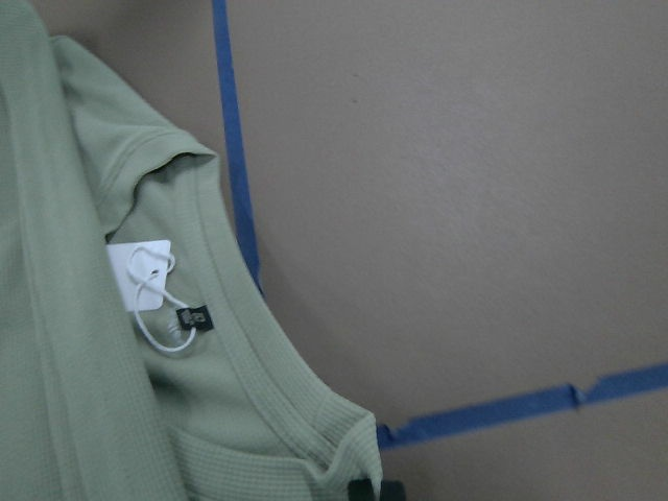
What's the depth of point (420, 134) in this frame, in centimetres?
About 26.6 cm.

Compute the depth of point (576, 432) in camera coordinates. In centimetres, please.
About 18.8 cm.

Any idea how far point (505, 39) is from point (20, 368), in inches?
About 12.6 in.

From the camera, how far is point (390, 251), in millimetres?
About 235 mm.

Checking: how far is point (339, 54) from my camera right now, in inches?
About 11.9 in.

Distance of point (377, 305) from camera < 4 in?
No.

